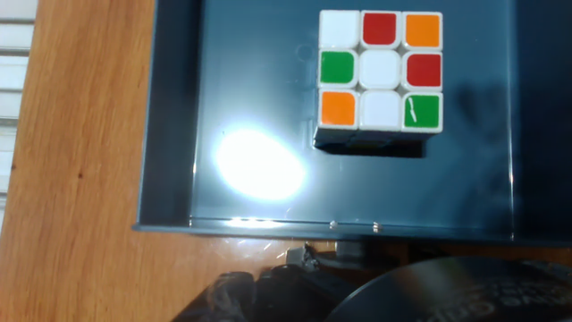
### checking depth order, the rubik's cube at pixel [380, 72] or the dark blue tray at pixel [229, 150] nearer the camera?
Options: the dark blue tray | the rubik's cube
the rubik's cube

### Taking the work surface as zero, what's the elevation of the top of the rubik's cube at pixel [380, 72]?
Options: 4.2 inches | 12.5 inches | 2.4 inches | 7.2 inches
2.4 inches

